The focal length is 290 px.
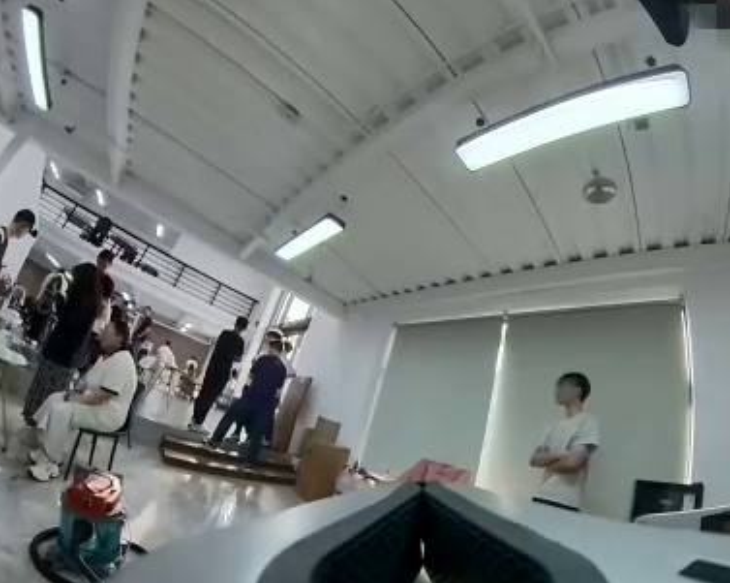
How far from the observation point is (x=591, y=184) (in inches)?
52.22

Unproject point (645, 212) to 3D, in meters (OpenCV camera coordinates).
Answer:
(2.021, -0.689, 1.580)

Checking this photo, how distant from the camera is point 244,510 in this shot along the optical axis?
210.9cm

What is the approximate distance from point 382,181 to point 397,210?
1.105ft

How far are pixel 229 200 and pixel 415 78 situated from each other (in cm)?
242.7

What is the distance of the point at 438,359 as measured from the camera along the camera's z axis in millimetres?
3348

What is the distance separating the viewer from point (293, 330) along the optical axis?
5.863 metres

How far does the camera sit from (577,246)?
85.76 inches

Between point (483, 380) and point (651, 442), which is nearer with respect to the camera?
point (651, 442)

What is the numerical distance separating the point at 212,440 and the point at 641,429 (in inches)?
179.92

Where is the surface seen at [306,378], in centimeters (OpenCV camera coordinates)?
(-96.9, 139.3, 463.0)

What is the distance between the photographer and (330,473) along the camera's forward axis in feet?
9.918

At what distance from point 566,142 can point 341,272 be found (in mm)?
3043

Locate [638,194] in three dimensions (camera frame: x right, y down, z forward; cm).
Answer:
(185.4, -77.3, 151.4)

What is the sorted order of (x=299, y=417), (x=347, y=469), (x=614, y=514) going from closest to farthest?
(x=614, y=514) → (x=347, y=469) → (x=299, y=417)

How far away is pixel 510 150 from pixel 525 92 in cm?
41.0

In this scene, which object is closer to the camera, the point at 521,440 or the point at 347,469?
the point at 521,440

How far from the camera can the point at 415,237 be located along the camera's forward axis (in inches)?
113.44

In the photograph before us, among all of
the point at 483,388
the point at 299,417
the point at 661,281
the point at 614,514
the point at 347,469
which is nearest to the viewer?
the point at 614,514

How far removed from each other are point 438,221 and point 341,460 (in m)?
2.863

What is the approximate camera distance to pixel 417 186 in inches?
91.01

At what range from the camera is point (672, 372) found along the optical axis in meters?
1.485

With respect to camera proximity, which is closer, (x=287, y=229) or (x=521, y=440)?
(x=521, y=440)
